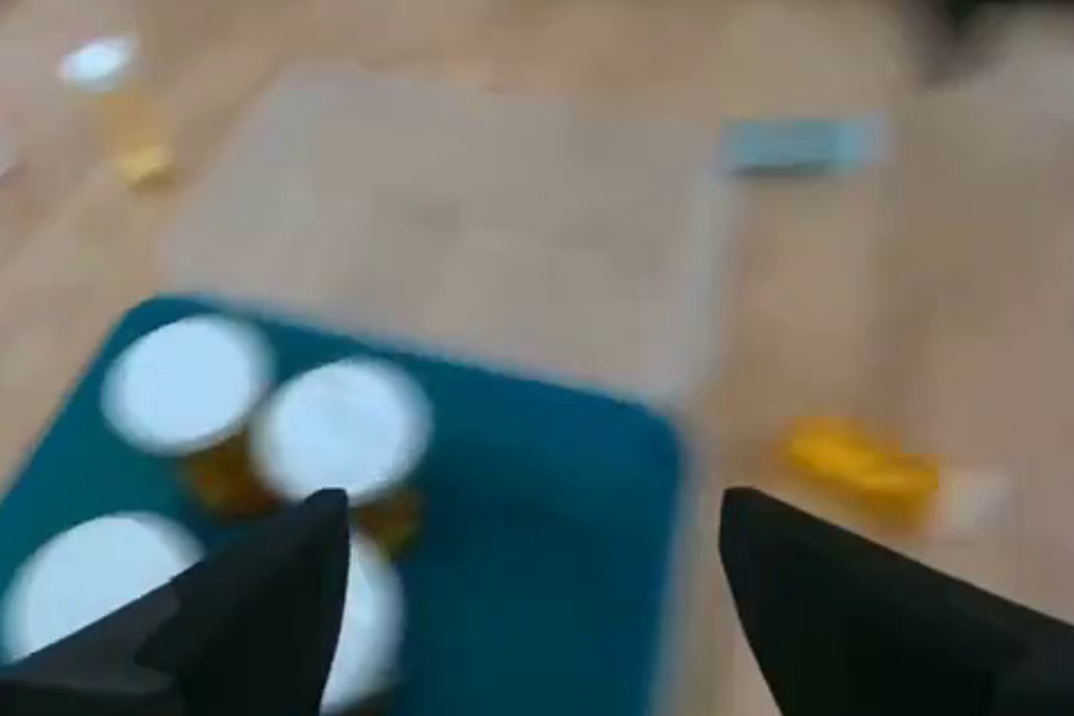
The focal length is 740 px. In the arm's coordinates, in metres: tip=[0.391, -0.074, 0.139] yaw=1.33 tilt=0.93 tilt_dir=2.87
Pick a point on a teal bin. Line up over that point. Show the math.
Teal bin: at (560, 547)
Going straight down, the gripper lands at: (491, 713)
Offset right in the picture ≈ 0.025 m
Offset up in the picture ≈ 0.056 m
Picture right, in the arm's axes = (cos(yaw), sin(yaw)) = (cos(1.33), sin(1.33)) = (0.238, 0.971)
Picture up, in the arm's axes = (-sin(yaw), cos(yaw)) = (-0.971, 0.238)
Move = offset right × picture right + offset up × picture up = 0.025 × (0.238, 0.971) + 0.056 × (-0.971, 0.238) = (-0.048, 0.038) m
Target = tip + move = (0.391, -0.074) + (-0.048, 0.038) = (0.343, -0.036) m
Length of the move = √((-0.048)² + 0.038²) = 0.061 m
Already lined up (within 0.02 m)? 0.061 ≥ 0.02, so no
